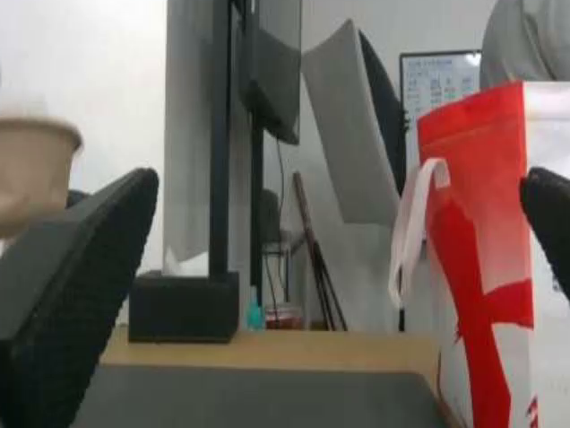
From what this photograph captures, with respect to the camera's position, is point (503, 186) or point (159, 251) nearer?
point (503, 186)

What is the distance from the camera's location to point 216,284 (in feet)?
2.85

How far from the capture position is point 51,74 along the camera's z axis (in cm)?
102.6

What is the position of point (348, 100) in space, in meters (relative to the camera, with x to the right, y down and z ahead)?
(0.280, -0.371, 1.884)

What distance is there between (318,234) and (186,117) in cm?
215.0

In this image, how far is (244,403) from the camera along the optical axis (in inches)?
24.24

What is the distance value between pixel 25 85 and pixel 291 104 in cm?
79.6

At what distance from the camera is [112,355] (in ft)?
2.66

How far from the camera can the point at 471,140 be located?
0.40 m

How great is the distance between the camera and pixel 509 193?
1.198 ft

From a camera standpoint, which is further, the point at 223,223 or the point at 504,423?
the point at 223,223

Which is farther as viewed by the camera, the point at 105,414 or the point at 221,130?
the point at 221,130

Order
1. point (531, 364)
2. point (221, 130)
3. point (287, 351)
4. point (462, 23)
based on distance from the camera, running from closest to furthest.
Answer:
point (531, 364), point (287, 351), point (221, 130), point (462, 23)

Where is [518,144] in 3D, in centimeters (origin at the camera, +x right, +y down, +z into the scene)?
(19.8, -4.4, 35.7)

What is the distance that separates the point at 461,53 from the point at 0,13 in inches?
97.08

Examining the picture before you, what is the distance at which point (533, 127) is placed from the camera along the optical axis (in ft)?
1.16

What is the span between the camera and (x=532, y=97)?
0.35 m

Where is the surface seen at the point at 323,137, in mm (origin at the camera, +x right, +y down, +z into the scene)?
(198, -283, 2151)

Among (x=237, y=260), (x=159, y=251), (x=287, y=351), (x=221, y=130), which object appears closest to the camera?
(x=287, y=351)

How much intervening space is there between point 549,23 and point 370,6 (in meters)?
2.20

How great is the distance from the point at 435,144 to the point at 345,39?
1.43 meters

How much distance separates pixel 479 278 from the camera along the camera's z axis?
39.7 cm

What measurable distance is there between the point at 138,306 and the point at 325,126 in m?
1.40
